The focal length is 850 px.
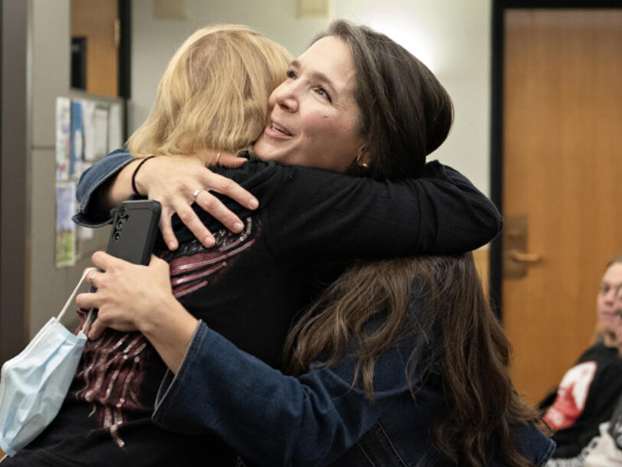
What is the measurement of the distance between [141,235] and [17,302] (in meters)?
1.53

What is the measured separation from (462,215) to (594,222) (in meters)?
3.84

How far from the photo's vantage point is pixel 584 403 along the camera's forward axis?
266cm

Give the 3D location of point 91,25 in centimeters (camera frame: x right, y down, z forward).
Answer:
(-123, -116, 479)

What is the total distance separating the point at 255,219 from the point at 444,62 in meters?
3.81

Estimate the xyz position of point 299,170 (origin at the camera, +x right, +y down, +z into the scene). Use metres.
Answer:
(-0.02, -0.09, 1.19)

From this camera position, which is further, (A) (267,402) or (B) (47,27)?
(B) (47,27)

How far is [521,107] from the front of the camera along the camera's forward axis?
4840mm

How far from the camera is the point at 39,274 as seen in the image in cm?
258

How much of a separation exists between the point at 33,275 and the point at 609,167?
345cm

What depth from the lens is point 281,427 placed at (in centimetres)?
104

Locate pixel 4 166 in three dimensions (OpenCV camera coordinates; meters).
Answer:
(-0.89, -0.19, 2.48)

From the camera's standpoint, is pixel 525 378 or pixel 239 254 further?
pixel 525 378

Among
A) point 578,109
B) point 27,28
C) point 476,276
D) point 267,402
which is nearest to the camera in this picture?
point 267,402

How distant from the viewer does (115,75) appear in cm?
476

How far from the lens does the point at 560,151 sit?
485 cm

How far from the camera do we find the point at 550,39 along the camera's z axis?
4.84 m

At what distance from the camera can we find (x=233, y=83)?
4.24ft

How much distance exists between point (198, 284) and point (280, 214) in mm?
144

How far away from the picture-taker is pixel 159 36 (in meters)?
4.76

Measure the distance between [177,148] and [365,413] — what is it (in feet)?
1.59

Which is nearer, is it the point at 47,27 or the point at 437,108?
the point at 437,108

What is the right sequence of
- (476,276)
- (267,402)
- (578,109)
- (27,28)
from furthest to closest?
(578,109) > (27,28) > (476,276) > (267,402)
